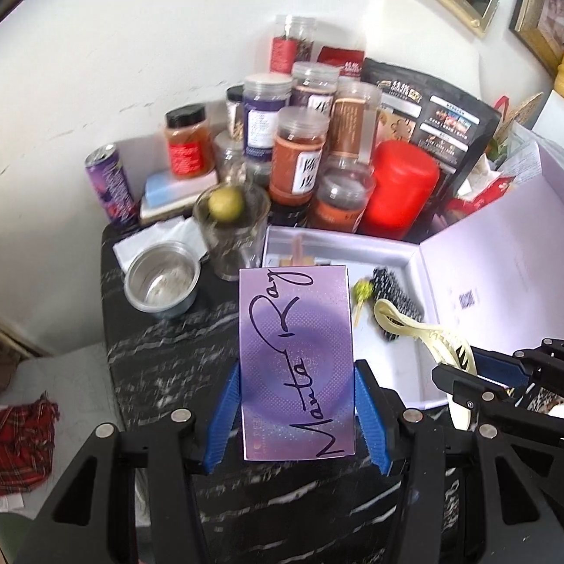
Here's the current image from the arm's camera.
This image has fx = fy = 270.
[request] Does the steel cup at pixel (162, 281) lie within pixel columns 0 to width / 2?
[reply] yes
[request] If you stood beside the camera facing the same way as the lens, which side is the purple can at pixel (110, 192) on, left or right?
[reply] left
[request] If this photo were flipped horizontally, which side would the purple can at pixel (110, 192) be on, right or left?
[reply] right
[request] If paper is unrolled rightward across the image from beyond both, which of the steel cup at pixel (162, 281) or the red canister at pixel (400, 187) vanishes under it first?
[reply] the steel cup
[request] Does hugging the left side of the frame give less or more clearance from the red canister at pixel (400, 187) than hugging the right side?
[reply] more
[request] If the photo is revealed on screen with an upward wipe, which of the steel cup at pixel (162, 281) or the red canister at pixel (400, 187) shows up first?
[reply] the steel cup
